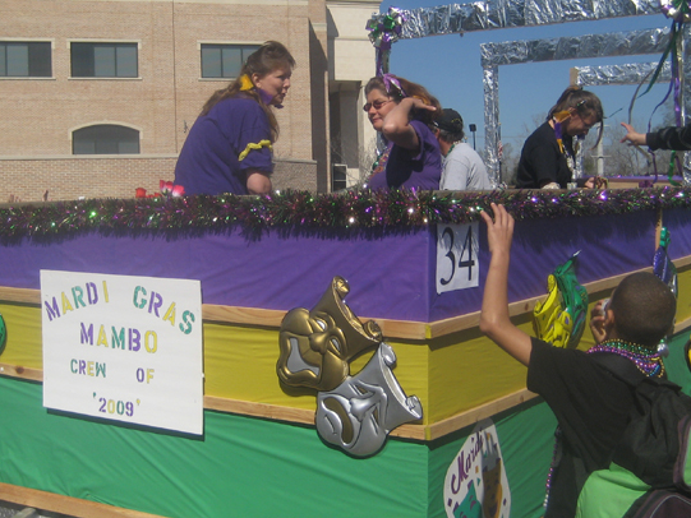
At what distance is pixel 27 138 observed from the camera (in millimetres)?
33388

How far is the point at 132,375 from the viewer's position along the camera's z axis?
338 centimetres

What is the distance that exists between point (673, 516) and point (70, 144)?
3449 cm

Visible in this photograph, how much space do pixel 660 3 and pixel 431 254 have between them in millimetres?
4780

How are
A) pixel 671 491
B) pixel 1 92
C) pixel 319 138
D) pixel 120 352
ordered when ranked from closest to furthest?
pixel 671 491 < pixel 120 352 < pixel 1 92 < pixel 319 138

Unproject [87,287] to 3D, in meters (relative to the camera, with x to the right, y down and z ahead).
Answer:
(-1.13, 0.13, 3.51)

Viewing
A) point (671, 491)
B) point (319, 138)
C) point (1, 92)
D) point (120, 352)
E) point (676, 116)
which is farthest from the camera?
point (319, 138)

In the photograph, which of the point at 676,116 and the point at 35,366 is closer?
the point at 35,366

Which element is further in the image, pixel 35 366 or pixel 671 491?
pixel 35 366

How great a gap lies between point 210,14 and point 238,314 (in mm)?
33758

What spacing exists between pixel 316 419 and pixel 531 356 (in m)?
0.89

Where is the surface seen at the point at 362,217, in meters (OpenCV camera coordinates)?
(0.06, -0.15, 2.83)

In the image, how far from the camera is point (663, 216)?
16.0ft

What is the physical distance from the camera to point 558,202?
135 inches

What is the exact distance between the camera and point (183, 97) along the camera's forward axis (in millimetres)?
34602

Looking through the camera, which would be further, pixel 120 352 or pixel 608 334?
pixel 120 352

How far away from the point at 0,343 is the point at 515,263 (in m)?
2.42

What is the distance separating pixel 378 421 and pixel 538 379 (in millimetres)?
659

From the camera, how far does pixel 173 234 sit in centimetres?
330

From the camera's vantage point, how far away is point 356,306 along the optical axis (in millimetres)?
2887

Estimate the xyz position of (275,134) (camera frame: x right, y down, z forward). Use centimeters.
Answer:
(-35, -62, 399)

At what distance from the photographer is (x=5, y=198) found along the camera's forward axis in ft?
109

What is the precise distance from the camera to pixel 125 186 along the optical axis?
3400 cm
